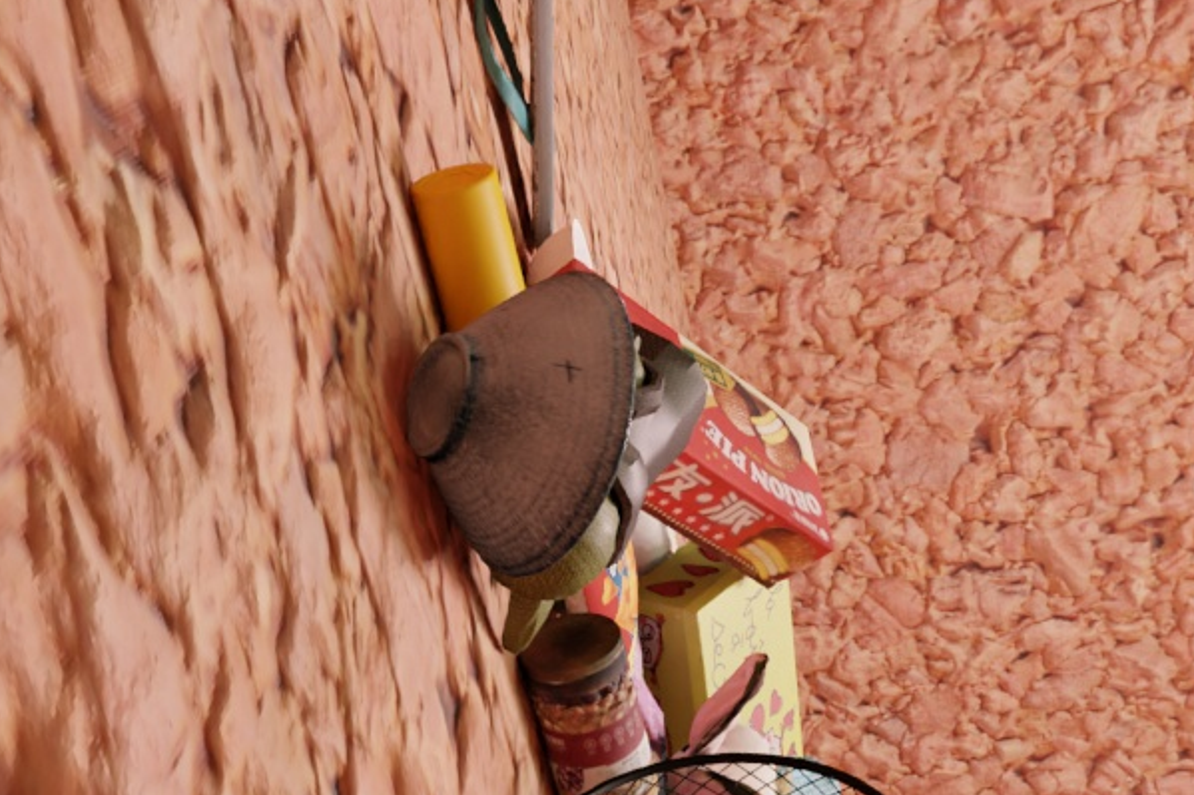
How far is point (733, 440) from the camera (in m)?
1.128
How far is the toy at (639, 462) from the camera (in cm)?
88.5
